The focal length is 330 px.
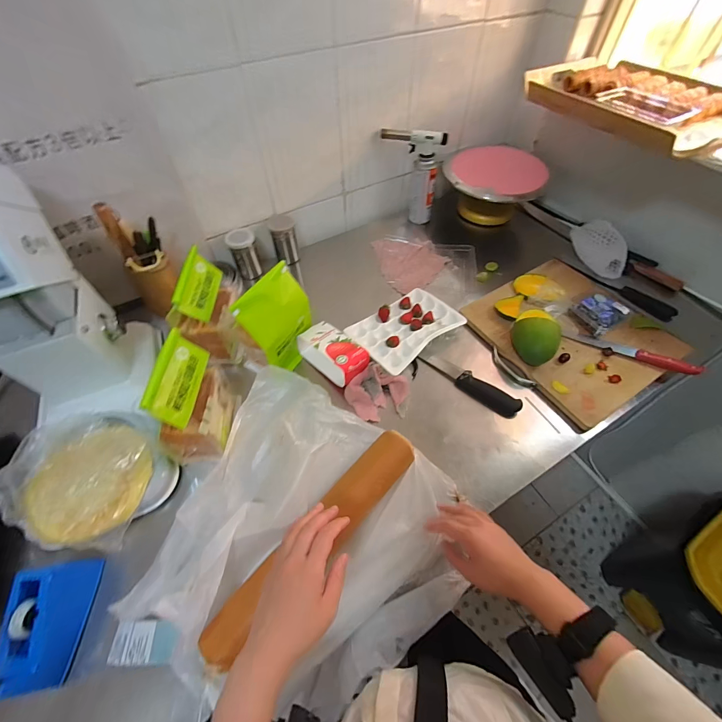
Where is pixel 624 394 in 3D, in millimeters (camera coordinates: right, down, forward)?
(504, 65, 637)

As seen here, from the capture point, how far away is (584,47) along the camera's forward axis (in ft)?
2.750

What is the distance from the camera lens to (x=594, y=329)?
0.708 m

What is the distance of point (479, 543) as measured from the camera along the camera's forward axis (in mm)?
429

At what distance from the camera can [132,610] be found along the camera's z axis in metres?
0.432

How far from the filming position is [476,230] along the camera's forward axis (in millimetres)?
1040

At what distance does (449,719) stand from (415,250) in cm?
88.1

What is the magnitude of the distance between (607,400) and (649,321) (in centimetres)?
26.8

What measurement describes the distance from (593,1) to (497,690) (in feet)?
4.350

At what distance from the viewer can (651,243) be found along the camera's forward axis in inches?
37.78

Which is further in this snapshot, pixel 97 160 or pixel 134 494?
pixel 97 160

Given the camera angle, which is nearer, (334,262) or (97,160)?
(97,160)

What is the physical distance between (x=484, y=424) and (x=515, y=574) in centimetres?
27.1

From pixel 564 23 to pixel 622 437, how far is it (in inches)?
47.93

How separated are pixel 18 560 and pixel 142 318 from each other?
0.507 metres

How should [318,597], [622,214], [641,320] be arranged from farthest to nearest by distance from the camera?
[622,214] → [641,320] → [318,597]

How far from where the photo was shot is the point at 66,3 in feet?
1.570

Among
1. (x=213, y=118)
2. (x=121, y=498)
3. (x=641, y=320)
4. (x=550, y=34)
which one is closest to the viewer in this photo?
(x=121, y=498)

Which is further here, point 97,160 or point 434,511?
point 97,160

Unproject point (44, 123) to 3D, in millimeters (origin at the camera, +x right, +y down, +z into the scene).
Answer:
(-515, -386, 541)

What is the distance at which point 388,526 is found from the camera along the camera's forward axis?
51.3 centimetres

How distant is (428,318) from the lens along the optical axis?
73.8 centimetres

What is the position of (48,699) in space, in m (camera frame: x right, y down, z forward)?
(-0.393, 0.425, 0.418)
